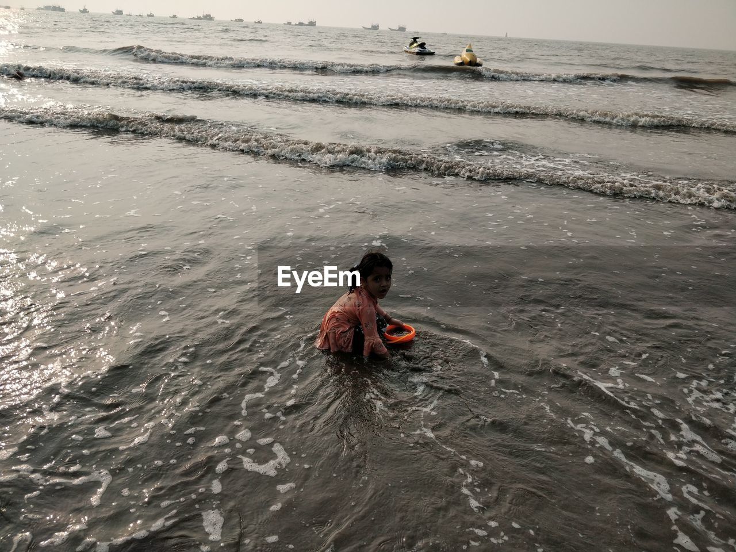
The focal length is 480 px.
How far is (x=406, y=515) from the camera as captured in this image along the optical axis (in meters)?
2.99

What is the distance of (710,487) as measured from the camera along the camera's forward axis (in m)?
3.26

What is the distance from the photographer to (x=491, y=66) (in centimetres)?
3244

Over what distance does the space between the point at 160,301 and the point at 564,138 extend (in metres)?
12.8

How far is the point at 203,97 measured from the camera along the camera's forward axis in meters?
18.9

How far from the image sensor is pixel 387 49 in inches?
1741

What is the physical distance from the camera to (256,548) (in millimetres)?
2787

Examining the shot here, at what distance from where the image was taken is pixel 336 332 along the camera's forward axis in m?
4.62

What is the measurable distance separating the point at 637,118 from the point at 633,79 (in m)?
15.9

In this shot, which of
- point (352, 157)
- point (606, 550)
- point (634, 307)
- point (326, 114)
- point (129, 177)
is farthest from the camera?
point (326, 114)

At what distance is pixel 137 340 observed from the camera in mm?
4703

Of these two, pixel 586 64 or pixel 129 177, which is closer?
pixel 129 177

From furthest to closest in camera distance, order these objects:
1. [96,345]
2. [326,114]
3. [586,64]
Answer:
[586,64] → [326,114] → [96,345]

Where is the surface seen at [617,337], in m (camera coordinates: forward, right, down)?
(4.99, 2.58, 0.64)

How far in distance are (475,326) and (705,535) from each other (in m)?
2.62

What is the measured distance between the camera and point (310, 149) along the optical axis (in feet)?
38.8

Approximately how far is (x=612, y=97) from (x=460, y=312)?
832 inches

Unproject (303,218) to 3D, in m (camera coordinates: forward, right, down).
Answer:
(7.99, -1.07, -0.95)

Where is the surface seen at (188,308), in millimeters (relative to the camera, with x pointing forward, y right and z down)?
(5293, -1971, 356)

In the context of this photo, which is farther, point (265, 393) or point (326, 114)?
point (326, 114)

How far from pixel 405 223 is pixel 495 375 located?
3.99m

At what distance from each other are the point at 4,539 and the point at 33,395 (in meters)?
1.43

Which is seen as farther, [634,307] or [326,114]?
[326,114]
